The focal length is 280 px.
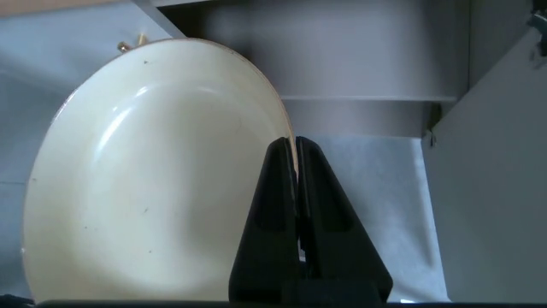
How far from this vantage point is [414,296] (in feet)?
2.564

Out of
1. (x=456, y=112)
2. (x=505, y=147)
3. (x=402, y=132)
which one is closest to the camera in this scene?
(x=505, y=147)

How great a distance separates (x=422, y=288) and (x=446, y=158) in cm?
43.2

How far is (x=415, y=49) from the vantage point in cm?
52.0

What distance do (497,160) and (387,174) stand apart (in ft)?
1.599

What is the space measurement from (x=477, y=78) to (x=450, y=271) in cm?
43.4

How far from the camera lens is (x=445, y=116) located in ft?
1.871

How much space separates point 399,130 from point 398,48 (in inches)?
11.91

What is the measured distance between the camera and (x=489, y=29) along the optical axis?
16.48 inches

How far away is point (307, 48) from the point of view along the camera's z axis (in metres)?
0.580

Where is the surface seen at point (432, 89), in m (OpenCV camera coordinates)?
(0.288, -0.115, 0.496)

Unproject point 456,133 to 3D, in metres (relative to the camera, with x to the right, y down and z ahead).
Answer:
(0.347, -0.037, 0.517)

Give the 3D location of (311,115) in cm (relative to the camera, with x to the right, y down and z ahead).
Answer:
(12.4, -11.6, 86.0)

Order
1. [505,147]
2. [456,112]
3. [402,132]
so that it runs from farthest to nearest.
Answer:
[402,132] → [456,112] → [505,147]

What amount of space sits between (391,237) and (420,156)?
261mm

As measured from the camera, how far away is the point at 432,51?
1.674ft

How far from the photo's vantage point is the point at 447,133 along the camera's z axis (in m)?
0.564

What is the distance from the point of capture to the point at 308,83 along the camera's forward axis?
1.857 ft

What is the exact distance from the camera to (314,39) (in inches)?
22.75

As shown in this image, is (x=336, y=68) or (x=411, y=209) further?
(x=411, y=209)

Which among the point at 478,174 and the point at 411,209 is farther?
the point at 411,209

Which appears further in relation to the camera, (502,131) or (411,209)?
(411,209)

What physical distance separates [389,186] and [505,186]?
0.492 m
